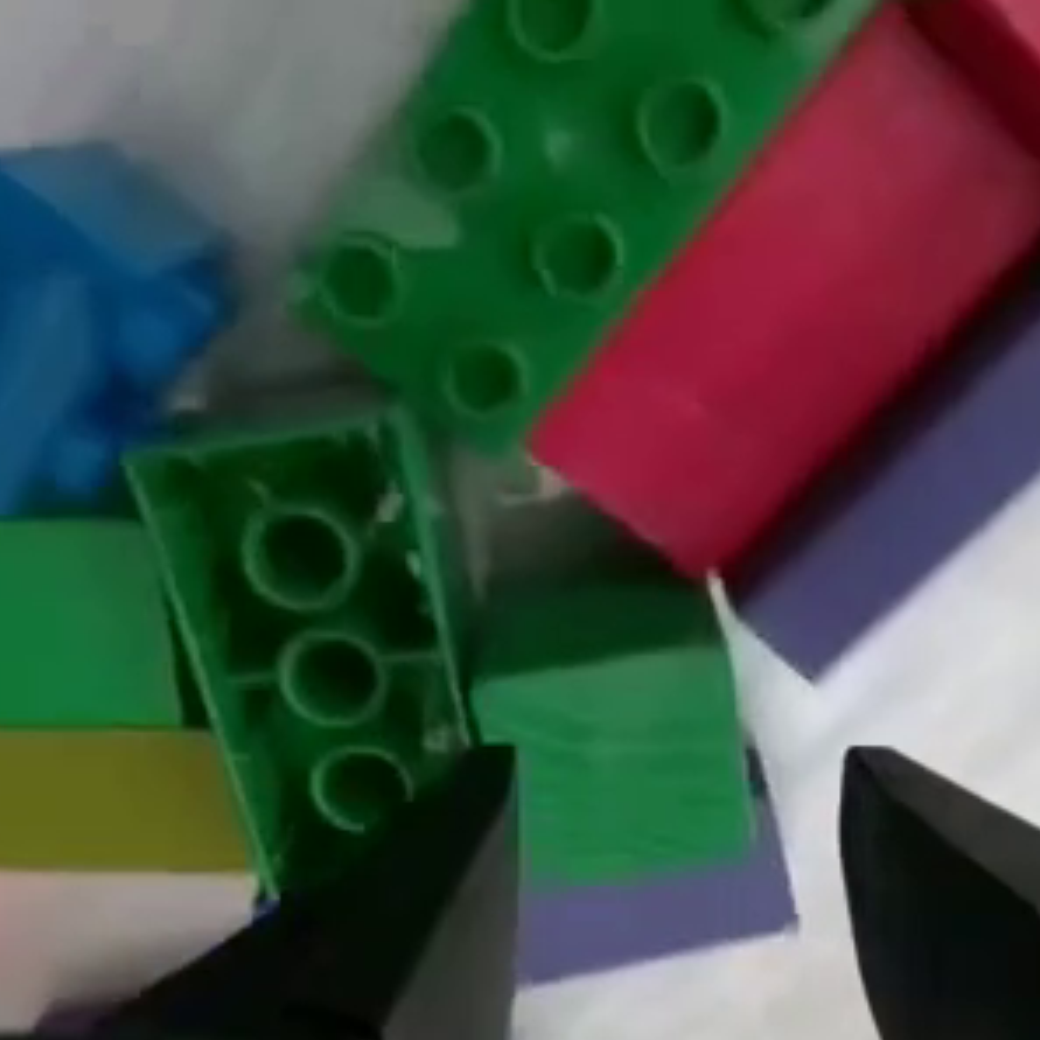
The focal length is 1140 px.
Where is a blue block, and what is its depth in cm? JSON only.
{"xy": [64, 302], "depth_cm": 11.0}
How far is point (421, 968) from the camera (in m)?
0.066
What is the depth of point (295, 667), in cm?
13.5
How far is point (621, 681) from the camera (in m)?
0.129
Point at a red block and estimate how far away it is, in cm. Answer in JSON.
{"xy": [891, 204], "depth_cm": 12.0}
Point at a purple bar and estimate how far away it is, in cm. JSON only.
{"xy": [1006, 404], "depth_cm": 12.1}
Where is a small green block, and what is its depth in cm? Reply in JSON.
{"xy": [604, 96], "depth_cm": 11.3}
